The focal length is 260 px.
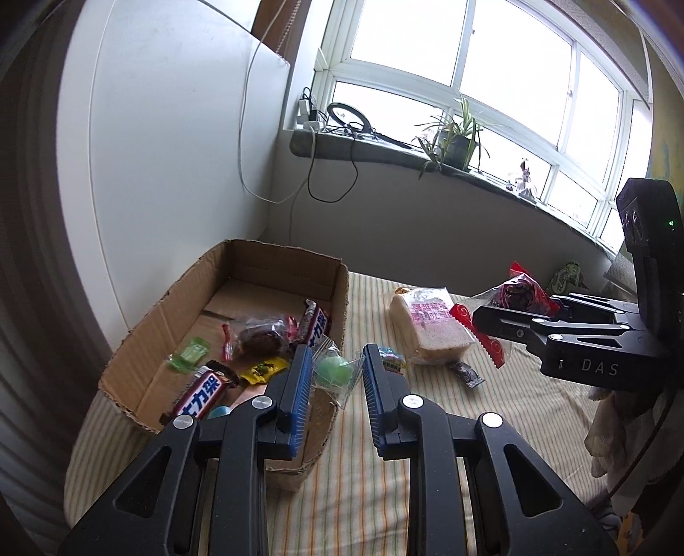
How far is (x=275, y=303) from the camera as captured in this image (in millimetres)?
328

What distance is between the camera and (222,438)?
62 millimetres

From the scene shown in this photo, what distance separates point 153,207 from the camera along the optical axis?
24.2 cm

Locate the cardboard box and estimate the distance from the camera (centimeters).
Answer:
[180, 317], 24.1 centimeters

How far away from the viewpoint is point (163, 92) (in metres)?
0.178

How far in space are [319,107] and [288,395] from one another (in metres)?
1.463

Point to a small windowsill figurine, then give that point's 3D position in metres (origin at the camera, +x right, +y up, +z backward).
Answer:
(525, 180), at (0.756, 0.418, -0.796)

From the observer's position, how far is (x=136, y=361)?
0.169 metres

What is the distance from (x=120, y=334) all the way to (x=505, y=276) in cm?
106.0

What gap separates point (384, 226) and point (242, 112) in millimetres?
516

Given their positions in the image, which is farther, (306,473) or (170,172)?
(170,172)

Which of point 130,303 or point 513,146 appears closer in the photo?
point 130,303

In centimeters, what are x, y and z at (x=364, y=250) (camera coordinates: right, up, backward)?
(8.6, 10.6, -81.5)

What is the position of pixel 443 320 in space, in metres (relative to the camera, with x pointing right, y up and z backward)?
(0.133, -0.045, -0.309)

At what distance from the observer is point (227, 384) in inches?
7.81

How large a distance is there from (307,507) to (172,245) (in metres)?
0.339

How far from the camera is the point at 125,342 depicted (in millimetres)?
157

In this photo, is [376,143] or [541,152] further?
[541,152]

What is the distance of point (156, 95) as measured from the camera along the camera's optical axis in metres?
0.170

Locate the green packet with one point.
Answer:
(564, 276)
